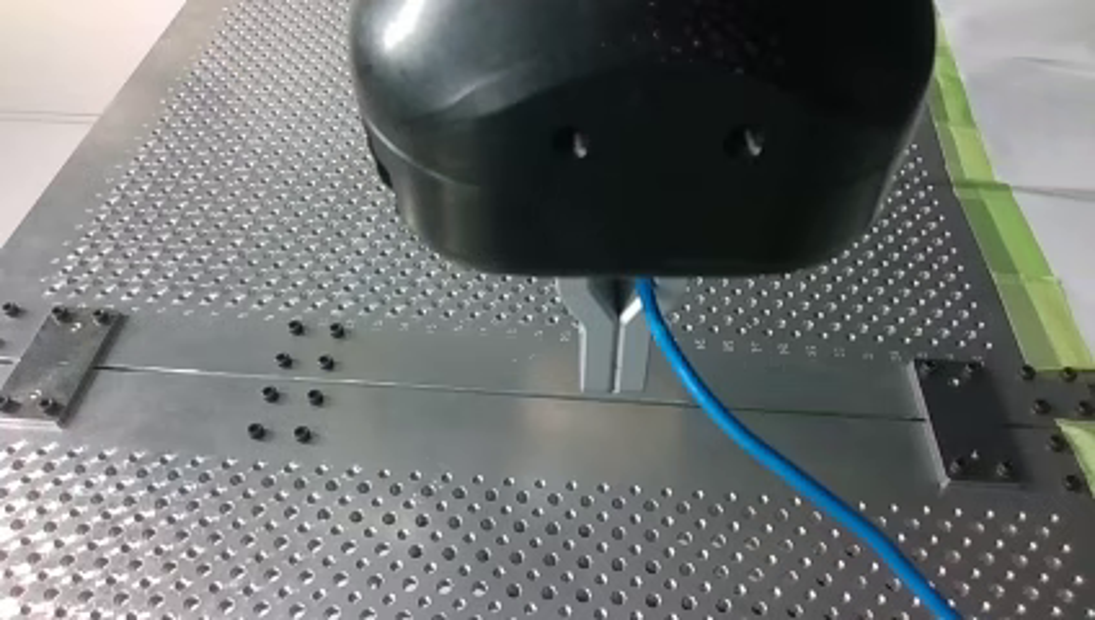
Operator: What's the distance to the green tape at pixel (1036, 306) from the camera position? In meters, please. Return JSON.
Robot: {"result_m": 0.605}
